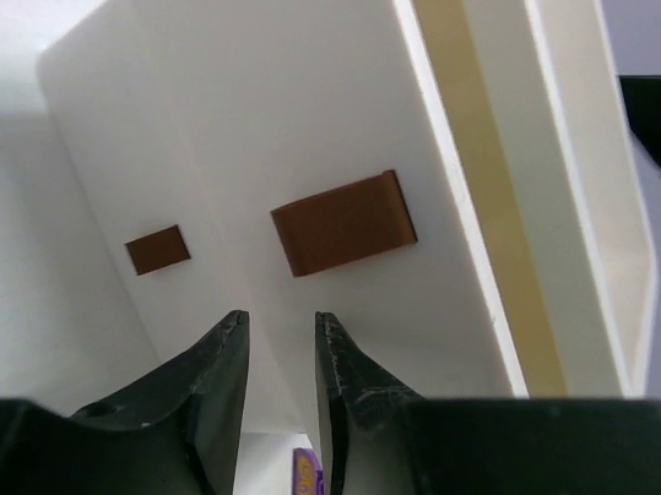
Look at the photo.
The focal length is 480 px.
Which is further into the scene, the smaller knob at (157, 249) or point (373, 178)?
smaller knob at (157, 249)
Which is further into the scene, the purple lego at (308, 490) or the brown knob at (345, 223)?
purple lego
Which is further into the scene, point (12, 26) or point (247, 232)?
point (12, 26)
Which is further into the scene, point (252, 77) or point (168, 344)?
point (168, 344)
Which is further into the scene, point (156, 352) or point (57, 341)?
point (156, 352)
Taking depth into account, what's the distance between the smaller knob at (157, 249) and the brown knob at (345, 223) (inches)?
5.3
